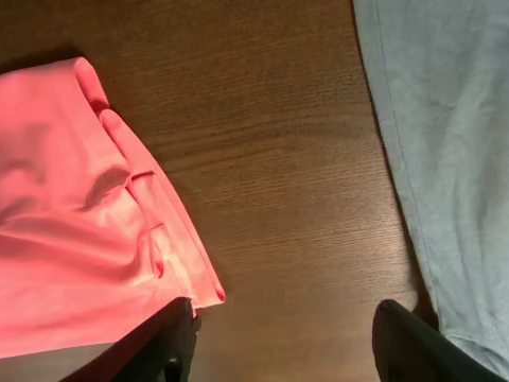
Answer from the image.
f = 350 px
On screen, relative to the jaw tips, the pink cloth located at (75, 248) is higher.
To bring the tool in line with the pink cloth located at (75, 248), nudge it left.
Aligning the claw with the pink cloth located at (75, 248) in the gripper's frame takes 14.6 cm left and 6.6 cm down.
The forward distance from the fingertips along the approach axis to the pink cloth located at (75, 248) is 12.8 cm.
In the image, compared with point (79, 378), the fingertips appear higher.
